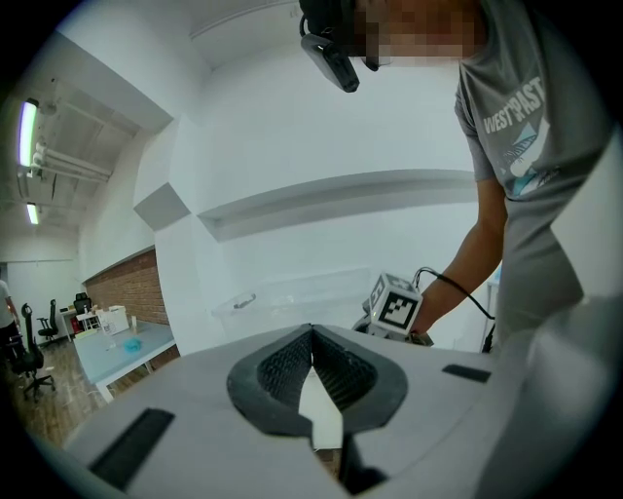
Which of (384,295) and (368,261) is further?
(368,261)

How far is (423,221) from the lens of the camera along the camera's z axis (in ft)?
2.313

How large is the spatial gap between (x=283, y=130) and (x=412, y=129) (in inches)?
26.08

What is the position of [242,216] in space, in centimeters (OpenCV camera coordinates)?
(-39.4, -19.0, 79.5)

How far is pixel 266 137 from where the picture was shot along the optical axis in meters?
0.623

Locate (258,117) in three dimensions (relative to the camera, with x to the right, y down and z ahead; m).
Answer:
(-0.293, -0.740, 0.630)

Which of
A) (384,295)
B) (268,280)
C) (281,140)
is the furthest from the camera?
(268,280)

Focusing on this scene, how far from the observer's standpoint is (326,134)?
0.590m

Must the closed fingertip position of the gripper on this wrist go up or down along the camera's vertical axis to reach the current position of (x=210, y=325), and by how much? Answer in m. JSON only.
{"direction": "down", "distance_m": 0.348}

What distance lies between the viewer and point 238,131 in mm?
641

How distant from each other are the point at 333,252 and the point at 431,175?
0.718 metres

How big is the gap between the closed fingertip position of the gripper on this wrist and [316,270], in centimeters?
66.3

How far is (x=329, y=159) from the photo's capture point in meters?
0.590

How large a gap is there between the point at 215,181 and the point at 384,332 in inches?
35.83

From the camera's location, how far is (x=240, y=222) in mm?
797

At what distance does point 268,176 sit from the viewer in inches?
24.39

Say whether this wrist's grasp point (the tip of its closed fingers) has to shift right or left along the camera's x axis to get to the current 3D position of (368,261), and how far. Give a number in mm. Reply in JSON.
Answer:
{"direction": "right", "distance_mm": 297}

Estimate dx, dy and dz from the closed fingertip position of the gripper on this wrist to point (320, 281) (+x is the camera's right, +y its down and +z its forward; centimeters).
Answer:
(4.4, 11.4, 65.3)

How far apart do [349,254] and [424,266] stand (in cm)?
44.9

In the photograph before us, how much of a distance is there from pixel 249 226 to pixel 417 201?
963mm

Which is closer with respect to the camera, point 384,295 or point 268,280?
point 384,295

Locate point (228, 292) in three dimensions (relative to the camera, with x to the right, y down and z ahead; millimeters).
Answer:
(-505, 265, 811)

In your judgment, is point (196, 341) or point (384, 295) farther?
point (196, 341)

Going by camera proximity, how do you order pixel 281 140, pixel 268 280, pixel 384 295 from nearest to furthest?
pixel 384 295, pixel 281 140, pixel 268 280

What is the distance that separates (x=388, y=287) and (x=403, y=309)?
0.046 metres

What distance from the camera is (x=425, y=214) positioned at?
0.702m

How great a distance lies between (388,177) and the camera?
657mm
